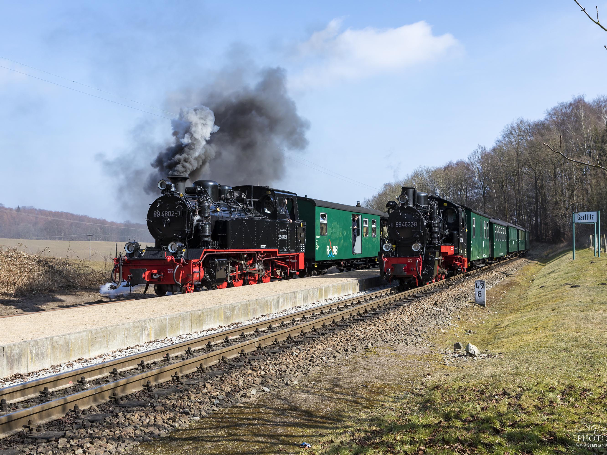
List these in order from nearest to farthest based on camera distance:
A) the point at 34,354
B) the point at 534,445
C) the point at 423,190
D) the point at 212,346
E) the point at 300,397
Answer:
1. the point at 534,445
2. the point at 300,397
3. the point at 34,354
4. the point at 212,346
5. the point at 423,190

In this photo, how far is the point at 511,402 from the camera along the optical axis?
15.2 feet

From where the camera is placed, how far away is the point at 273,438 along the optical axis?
4.26 m

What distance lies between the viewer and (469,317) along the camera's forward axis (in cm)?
1158

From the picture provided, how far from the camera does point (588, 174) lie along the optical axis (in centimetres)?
4277

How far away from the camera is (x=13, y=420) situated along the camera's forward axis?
434 centimetres

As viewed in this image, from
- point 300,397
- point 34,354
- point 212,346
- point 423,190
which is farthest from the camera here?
point 423,190

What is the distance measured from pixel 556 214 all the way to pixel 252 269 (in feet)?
133

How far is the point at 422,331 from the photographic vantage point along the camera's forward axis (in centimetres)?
956

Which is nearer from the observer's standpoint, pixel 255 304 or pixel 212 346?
pixel 212 346

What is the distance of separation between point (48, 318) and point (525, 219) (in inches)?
2170

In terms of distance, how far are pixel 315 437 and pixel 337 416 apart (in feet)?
1.96

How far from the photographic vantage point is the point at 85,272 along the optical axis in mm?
18779

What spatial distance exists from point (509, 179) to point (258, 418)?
54.0m

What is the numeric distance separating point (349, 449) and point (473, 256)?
17818 mm

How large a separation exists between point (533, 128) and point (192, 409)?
180 ft

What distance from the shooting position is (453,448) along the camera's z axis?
3.76 metres

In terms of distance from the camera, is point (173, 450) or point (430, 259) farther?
point (430, 259)

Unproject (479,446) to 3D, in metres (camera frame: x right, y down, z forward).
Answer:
(1.45, 1.79, 3.75)

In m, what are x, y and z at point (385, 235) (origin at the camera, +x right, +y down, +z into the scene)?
(4.78, 0.48, 26.63)

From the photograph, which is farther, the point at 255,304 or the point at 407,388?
the point at 255,304

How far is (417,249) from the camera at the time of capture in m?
15.4

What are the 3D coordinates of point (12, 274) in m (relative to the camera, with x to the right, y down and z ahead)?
(-9.82, 1.58, 15.87)
